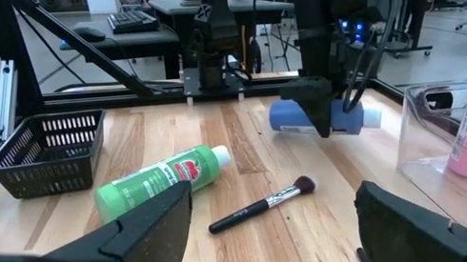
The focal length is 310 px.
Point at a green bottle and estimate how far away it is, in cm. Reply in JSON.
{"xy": [195, 165], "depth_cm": 35.7}
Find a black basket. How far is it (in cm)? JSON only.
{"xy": [43, 165], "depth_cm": 34.5}
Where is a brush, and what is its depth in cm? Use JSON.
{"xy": [303, 187], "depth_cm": 36.7}
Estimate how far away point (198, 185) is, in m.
0.36
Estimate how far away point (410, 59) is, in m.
4.08
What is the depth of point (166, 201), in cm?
8.6
